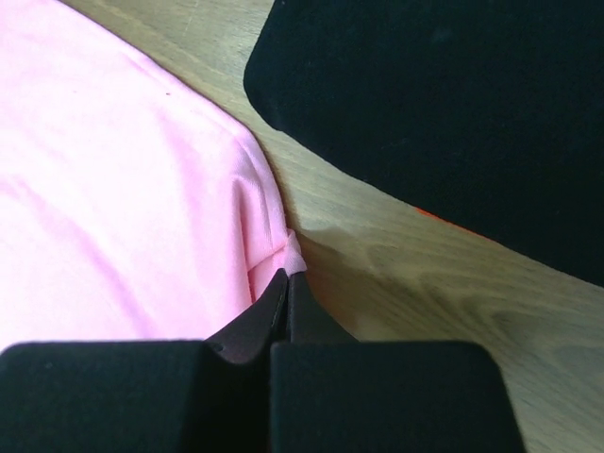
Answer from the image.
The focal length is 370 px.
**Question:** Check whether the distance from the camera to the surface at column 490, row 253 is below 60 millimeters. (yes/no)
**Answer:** no

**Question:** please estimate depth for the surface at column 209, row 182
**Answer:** approx. 17.7 centimeters

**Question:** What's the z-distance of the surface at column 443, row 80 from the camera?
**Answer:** approx. 9.5 centimeters

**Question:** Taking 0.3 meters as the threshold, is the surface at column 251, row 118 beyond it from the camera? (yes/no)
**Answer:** no

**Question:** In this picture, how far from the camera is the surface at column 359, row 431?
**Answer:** approx. 2.9 centimeters

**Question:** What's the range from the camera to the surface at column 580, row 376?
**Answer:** approx. 12.7 centimeters

